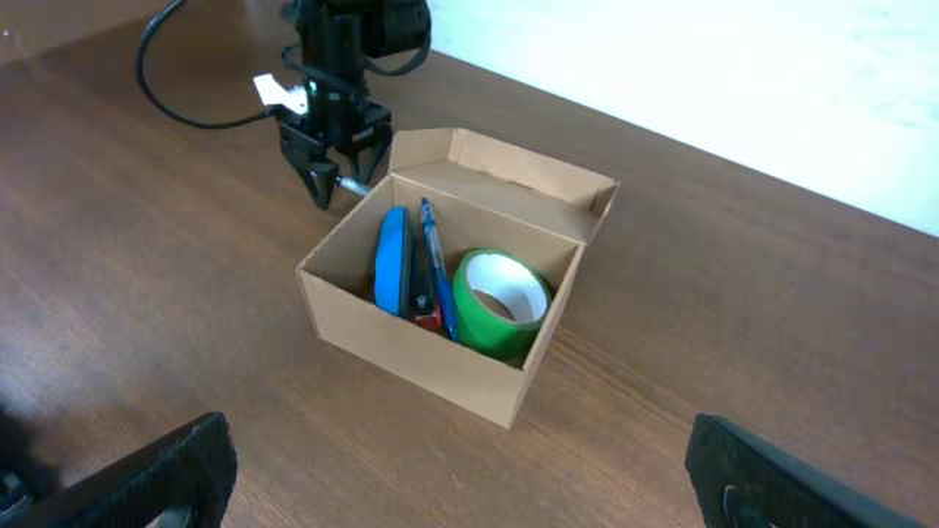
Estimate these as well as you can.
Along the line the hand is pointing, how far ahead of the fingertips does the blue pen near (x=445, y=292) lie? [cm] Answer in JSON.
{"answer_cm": 27.8}
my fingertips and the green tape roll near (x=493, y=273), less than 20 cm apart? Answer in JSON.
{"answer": false}
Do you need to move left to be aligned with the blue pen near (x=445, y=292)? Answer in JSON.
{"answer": true}
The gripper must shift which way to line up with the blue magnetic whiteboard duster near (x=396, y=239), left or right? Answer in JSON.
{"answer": "left"}
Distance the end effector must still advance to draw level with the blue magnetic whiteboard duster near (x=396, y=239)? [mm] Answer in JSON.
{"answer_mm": 322}
